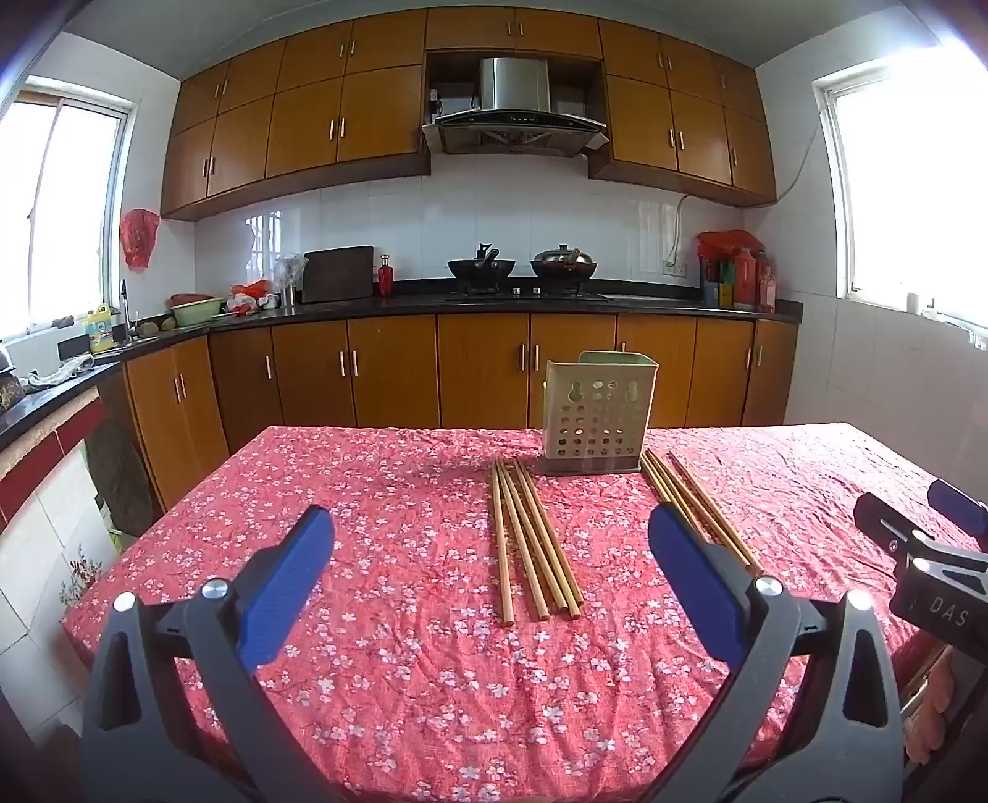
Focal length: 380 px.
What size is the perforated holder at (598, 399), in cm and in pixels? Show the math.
True span ≈ 15.5 cm
Opposite edges: (597, 473), (602, 351)
Span in pixels = √((602 − 597)² + (473 − 351)²) = 122 px
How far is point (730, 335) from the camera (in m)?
1.581
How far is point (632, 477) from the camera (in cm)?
45.0
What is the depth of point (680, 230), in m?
1.958
